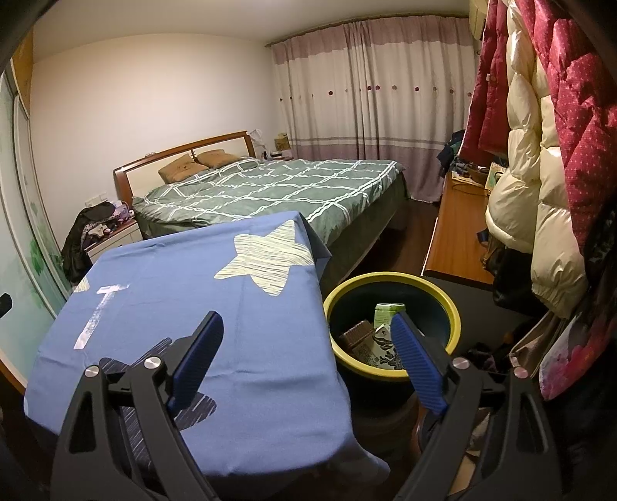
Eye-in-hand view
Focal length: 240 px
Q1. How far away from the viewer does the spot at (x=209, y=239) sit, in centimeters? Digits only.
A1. 54.4

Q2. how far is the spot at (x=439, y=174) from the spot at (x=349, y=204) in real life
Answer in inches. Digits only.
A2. 77.7

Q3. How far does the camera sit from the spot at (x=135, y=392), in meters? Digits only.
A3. 0.051

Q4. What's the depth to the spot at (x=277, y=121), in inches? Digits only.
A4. 131.1

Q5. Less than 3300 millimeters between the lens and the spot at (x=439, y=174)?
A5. yep

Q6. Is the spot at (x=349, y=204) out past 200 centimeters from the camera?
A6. nope

